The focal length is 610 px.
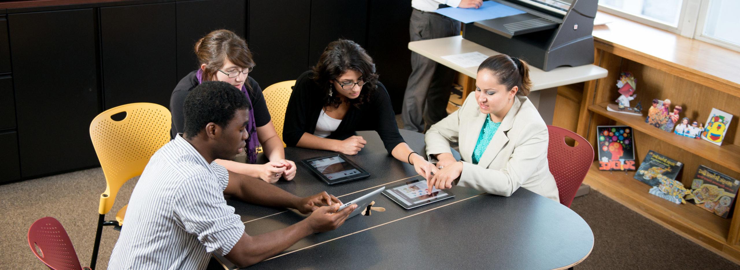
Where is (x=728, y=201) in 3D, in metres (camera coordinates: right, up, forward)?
(2.05, -0.38, 3.51)

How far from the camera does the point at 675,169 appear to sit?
384cm

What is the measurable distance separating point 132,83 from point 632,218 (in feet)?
10.6

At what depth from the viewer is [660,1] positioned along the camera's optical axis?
13.8 feet

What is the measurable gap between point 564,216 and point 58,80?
3029 millimetres

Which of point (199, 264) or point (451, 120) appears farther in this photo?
point (451, 120)

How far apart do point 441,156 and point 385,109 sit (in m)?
0.35

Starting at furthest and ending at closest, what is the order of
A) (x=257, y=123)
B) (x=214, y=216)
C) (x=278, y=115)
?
(x=278, y=115)
(x=257, y=123)
(x=214, y=216)

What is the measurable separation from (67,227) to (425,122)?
2625 millimetres

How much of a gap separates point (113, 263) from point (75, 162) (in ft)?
8.06

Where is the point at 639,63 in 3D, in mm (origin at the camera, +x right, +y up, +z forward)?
(1723, 457, 3920)

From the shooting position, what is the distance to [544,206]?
7.34 ft

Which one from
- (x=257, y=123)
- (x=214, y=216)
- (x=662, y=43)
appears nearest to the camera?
(x=214, y=216)

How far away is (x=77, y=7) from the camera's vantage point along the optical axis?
11.7ft

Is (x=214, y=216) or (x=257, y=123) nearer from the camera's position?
(x=214, y=216)

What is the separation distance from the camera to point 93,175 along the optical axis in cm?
397

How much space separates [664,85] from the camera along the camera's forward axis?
383cm

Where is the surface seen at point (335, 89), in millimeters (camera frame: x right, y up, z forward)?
(-151, 198, 2691)

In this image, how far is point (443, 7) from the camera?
4.35m

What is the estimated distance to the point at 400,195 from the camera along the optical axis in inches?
88.4

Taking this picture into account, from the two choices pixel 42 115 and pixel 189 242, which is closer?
pixel 189 242

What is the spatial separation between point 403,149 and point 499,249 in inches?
29.0

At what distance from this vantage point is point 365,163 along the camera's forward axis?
2.52 m
